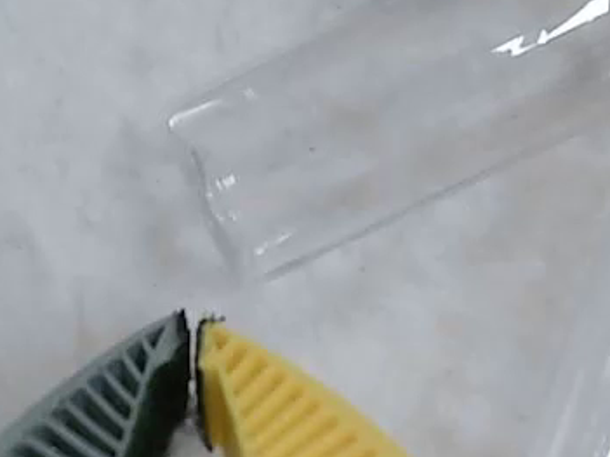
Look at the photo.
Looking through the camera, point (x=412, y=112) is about 6.9 in away.
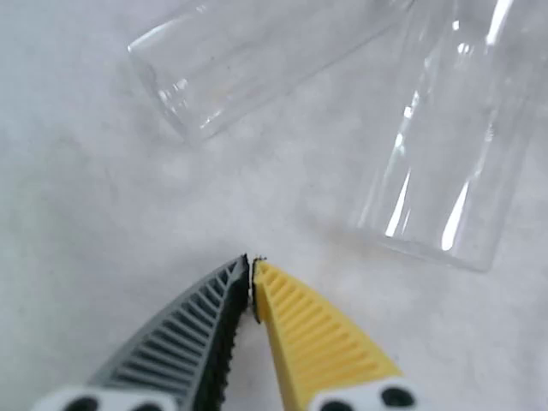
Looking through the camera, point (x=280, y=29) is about 5.9 in away.
